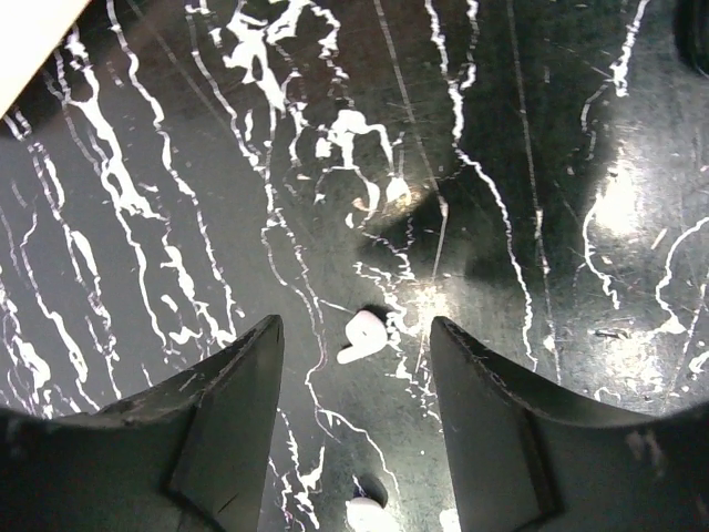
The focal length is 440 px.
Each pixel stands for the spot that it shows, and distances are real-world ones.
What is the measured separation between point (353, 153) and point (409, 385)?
104mm

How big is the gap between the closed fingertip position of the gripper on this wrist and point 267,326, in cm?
3.0

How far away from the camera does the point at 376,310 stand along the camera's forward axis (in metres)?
0.189

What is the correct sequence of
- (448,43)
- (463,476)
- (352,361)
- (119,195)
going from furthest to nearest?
1. (119,195)
2. (352,361)
3. (448,43)
4. (463,476)

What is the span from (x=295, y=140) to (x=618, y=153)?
117 millimetres

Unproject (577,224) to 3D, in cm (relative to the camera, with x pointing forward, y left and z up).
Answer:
(14.7, -7.5, 1.6)

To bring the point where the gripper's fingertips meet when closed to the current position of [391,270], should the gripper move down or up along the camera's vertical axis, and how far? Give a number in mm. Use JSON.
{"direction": "up", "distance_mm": 19}

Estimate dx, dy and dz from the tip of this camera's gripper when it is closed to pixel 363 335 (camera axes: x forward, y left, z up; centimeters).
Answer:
(3.4, -0.4, -0.8)

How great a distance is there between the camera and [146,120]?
0.203m

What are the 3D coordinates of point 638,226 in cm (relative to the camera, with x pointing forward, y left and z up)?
(14.0, -9.1, 1.4)

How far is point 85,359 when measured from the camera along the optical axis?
0.290 m

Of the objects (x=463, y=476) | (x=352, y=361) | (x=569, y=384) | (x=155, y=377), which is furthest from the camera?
(x=155, y=377)

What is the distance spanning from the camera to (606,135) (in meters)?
0.135

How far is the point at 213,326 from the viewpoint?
9.13 inches

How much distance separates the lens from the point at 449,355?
0.119m

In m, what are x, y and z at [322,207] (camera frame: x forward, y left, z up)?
(0.182, 0.015, 0.026)

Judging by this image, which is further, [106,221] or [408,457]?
[106,221]

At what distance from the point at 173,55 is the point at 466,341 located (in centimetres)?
17.0

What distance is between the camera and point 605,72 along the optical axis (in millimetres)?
130

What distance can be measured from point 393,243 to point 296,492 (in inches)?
6.62

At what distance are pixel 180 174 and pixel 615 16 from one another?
181 mm

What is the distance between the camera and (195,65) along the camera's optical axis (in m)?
0.183

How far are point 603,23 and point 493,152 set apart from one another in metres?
0.047

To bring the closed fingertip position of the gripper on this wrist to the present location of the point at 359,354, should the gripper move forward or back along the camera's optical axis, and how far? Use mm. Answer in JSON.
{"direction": "forward", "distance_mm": 46}

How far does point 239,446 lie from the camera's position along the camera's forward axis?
99 mm

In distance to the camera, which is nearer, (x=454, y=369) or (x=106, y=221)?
(x=454, y=369)
